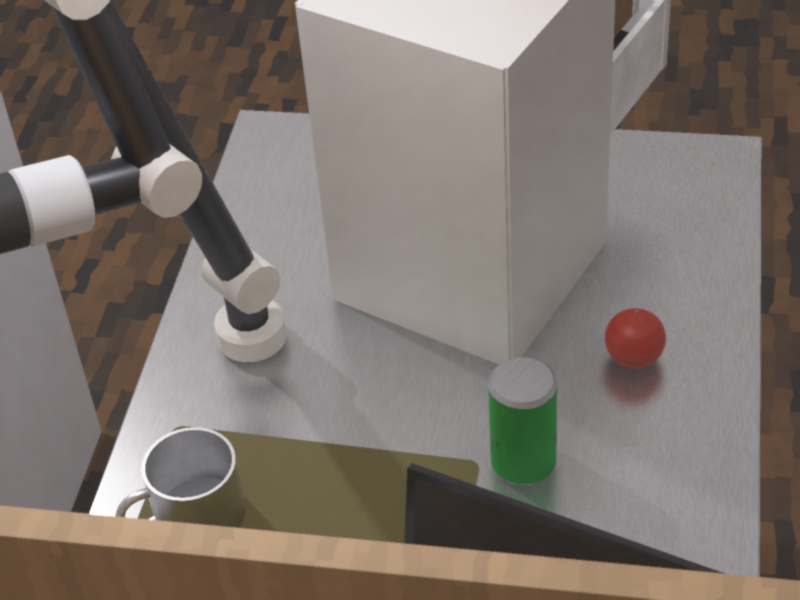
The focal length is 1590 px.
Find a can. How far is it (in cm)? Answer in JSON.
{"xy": [523, 420], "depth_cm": 150.6}
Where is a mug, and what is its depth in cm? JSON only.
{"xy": [191, 475], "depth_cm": 160.1}
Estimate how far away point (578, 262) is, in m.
1.763
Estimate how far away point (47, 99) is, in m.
3.232
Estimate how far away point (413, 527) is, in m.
1.388
